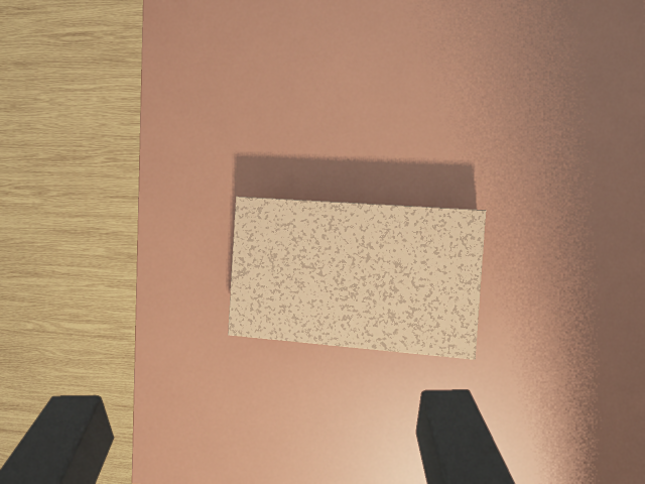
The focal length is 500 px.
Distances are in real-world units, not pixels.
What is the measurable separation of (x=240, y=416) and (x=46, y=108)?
1.023 metres

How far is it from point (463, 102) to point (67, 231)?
1.030 m

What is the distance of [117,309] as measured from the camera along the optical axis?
1.131 metres

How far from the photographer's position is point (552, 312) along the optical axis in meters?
0.397

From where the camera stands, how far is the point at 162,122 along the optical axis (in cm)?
44.5

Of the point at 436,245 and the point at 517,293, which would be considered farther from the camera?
the point at 517,293

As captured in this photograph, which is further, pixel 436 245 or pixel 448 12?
pixel 448 12

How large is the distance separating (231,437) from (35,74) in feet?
3.552

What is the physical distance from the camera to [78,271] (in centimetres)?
114.5

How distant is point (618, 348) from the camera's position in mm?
389

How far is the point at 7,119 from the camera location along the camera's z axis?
3.830 feet

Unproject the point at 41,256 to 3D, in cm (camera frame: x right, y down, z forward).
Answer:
(-65.7, 3.4, 115.9)

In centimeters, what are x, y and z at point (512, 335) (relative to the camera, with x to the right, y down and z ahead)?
(15.4, 7.6, 40.2)

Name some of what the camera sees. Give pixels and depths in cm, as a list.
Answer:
- box [358,275]: 37.8 cm

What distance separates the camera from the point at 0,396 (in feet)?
3.878

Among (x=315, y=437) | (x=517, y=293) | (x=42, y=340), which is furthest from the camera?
(x=42, y=340)

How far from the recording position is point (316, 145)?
0.424 meters

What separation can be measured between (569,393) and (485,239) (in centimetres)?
13.9
